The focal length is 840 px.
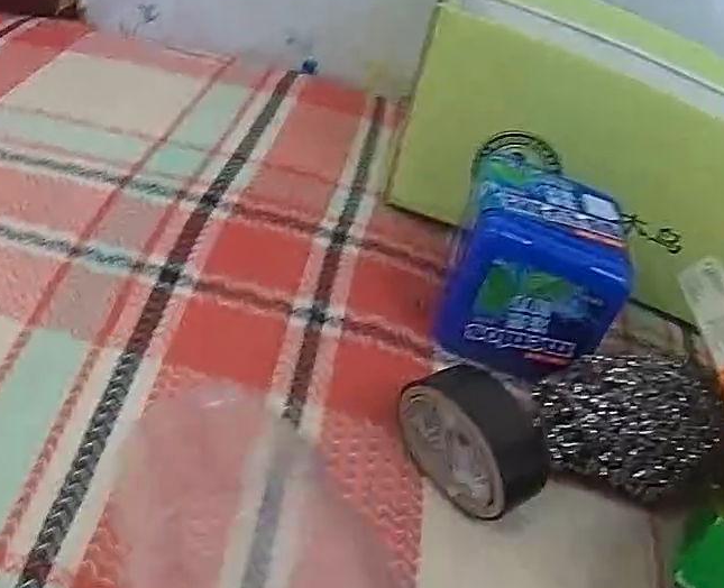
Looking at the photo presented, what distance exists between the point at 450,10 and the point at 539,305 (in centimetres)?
11.1

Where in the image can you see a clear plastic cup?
(250, 548)

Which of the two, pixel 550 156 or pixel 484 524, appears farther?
pixel 550 156

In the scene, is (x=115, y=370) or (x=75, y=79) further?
(x=75, y=79)

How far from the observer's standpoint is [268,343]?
0.856 feet

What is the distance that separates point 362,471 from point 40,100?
23.4 centimetres

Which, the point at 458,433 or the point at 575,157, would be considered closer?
the point at 458,433

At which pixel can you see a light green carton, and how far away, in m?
(668, 144), 0.299 m

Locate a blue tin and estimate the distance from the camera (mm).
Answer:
(538,281), 261 mm

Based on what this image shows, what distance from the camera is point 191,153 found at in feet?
1.121

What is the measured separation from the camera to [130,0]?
45.3 cm

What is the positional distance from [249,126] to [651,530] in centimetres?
24.2

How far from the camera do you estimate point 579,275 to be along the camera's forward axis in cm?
25.9

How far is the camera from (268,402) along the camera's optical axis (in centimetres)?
24.0

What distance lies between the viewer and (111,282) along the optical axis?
0.263 metres

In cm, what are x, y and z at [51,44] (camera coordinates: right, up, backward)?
(-15.6, 13.9, -40.9)

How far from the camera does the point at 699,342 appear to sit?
34.1 cm

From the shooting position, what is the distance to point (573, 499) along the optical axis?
0.246 metres

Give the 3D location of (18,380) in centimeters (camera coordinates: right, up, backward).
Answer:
(-9.6, -2.2, -21.8)

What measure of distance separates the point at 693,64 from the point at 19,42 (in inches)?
14.11
